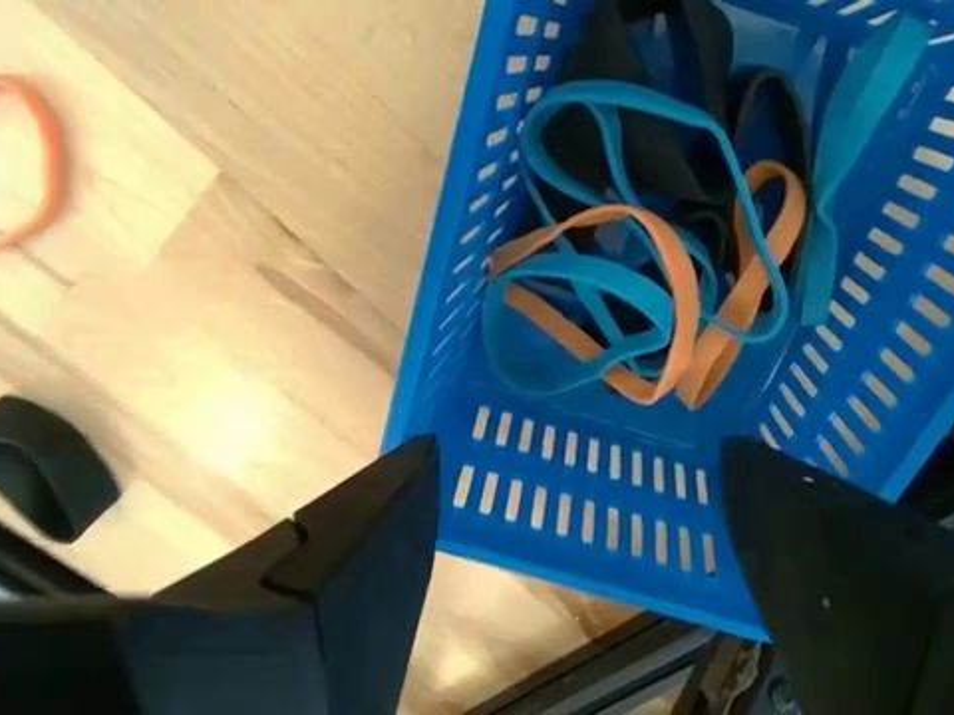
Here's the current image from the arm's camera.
jaw tips to the blue bin at 929,261 forward along the gripper's pointing direction (inches): 1.9
the blue bin at 929,261 sideways correction (inches; use signs: + is right): 3.1
the blue bin at 929,261 vert. offset from the tool axis, wrist cam (inches; use signs: + is up): 1.0
